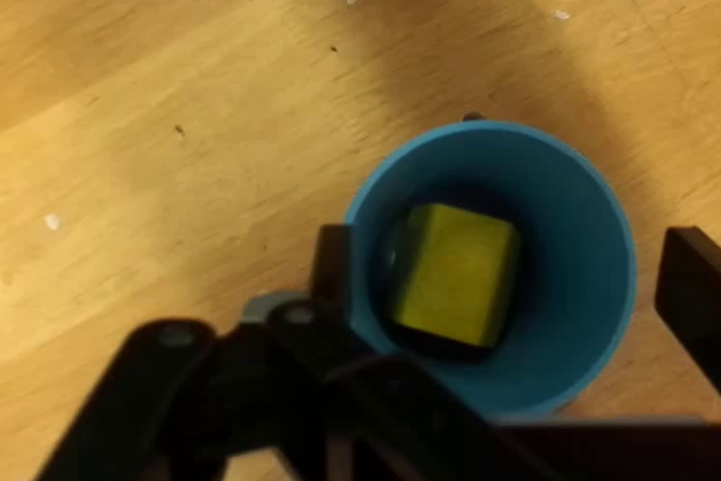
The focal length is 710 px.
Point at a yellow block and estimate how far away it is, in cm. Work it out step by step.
Position in the image: (461, 244)
Opposite edges: (439, 336), (470, 211)
Apparent size = sqrt((470 - 439)^2 + (336 - 211)^2) = 129 px
Real size ≈ 4.3 cm
Depth = focal length * real size / apparent size = 710 * 4.3 / 129 = 23.7 cm
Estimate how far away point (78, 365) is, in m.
0.28
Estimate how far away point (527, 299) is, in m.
0.25
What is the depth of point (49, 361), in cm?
27.7
